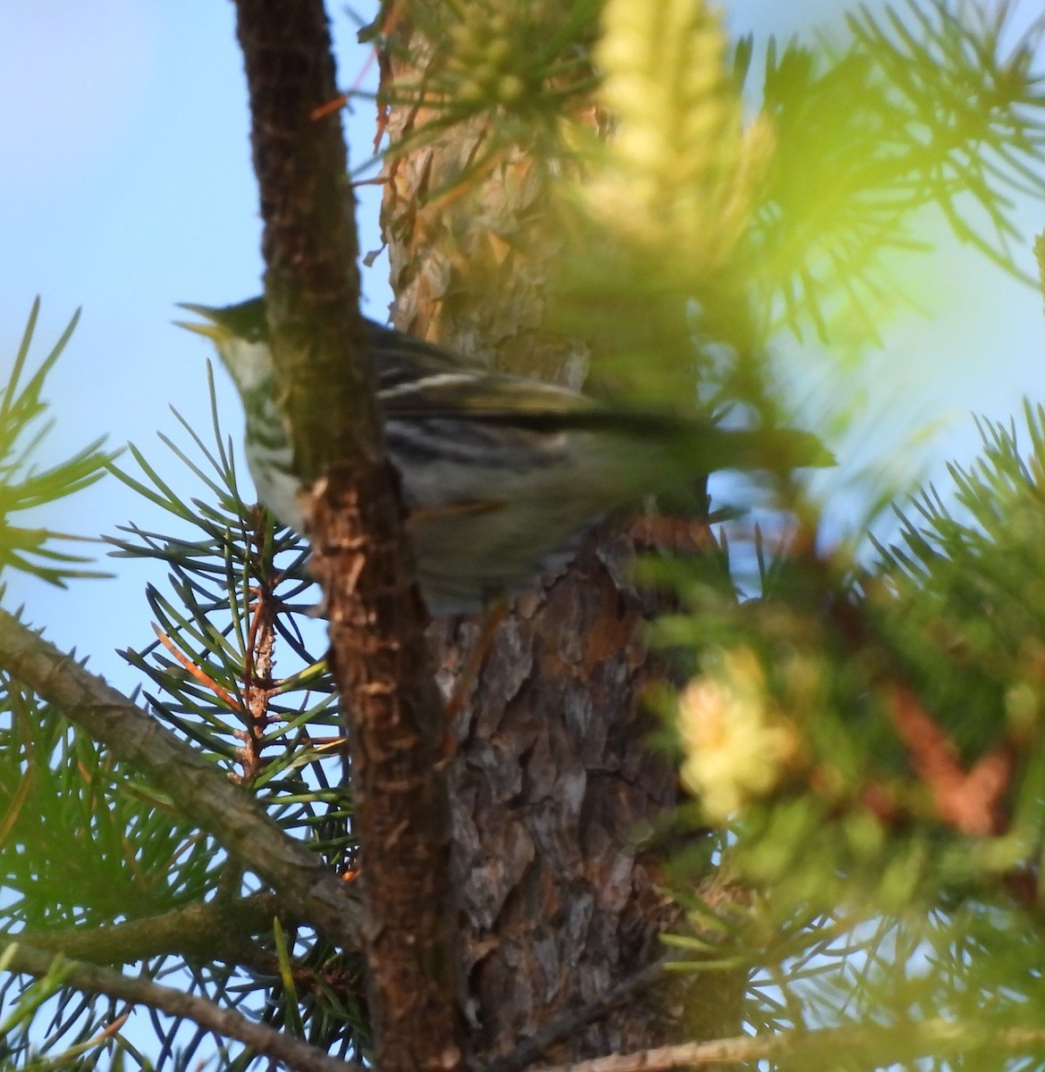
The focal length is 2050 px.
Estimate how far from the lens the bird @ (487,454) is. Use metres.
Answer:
0.396 metres
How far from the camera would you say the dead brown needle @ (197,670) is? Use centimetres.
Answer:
42.8 centimetres
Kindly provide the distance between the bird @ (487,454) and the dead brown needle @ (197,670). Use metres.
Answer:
0.082 metres
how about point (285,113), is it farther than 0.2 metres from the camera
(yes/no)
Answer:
yes
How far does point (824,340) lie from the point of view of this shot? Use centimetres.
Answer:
23.9 centimetres
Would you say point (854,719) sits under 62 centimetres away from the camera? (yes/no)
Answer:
yes
